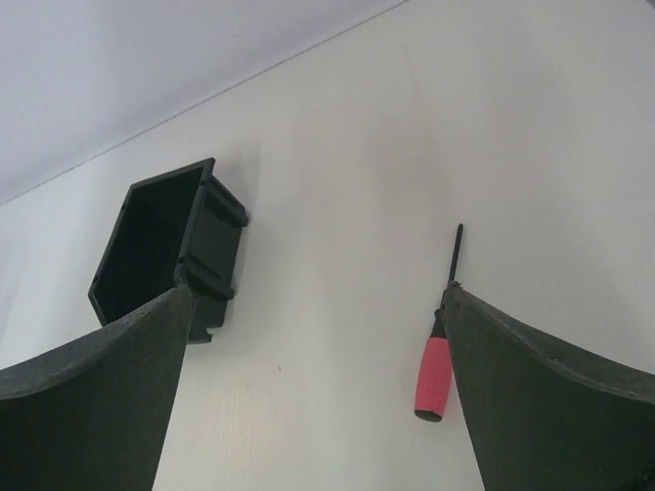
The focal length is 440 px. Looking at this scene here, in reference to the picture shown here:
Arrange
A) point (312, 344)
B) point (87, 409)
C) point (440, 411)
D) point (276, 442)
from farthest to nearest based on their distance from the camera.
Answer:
1. point (312, 344)
2. point (276, 442)
3. point (440, 411)
4. point (87, 409)

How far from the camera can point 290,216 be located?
1.448 ft

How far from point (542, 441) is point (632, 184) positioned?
0.980 feet

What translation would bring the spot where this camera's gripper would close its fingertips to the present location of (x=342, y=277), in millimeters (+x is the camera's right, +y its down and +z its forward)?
(16, 11, 229)

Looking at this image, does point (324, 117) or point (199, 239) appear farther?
point (324, 117)

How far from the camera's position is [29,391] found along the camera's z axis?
67 mm

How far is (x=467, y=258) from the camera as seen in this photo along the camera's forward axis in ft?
1.109

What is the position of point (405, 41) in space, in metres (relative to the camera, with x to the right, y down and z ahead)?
(0.088, -0.231, 0.498)

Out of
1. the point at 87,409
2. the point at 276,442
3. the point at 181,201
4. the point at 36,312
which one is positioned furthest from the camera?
the point at 36,312

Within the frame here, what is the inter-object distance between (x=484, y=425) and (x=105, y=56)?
71.0cm

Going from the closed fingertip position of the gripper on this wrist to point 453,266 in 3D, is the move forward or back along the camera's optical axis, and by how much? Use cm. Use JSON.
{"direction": "forward", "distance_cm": 18.7}

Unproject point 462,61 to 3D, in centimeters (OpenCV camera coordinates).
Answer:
(13.6, -18.5, 44.5)

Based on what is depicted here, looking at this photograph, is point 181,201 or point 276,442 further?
point 181,201

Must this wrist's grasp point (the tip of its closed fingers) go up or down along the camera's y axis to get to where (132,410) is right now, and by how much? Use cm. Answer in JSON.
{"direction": "down", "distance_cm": 2.1}

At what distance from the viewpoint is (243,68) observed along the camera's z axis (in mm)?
640

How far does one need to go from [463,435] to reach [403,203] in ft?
0.636

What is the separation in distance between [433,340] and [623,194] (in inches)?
6.68

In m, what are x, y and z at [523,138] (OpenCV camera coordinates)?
(0.164, -0.090, 0.370)

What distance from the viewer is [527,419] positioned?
3.55 inches

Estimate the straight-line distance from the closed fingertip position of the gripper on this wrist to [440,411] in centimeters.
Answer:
17.3

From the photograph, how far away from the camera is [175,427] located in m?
0.374

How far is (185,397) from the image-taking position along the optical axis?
1.263 feet

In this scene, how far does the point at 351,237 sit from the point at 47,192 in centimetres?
58.3

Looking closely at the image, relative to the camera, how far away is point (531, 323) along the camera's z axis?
0.968 ft

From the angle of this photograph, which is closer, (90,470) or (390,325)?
(90,470)

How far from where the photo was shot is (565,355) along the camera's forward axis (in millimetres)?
89

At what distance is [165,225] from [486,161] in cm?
35.1
